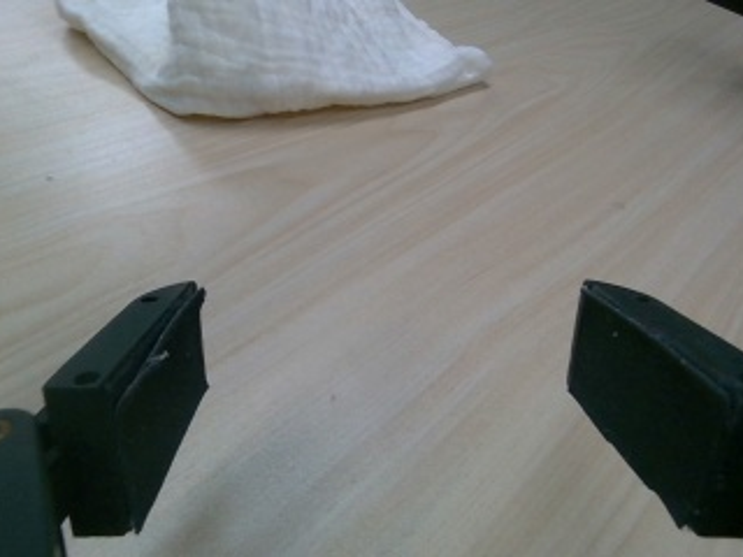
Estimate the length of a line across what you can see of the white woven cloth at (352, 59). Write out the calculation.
Real size: about 19.6 cm
Endpoints: (110, 59), (486, 59)
Size in pixels = 486 - 110 = 376 px
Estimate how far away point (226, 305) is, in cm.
16.3
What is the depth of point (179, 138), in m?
0.22
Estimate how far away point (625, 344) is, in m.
0.08
